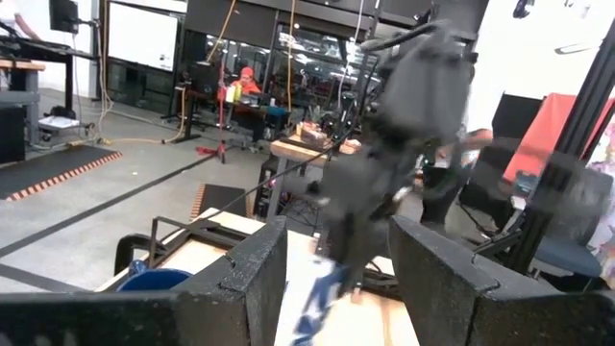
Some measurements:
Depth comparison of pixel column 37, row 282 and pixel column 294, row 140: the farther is pixel column 294, row 140.
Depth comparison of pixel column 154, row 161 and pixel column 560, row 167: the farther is pixel column 154, row 161.
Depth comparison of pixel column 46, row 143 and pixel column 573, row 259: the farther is pixel column 46, row 143.
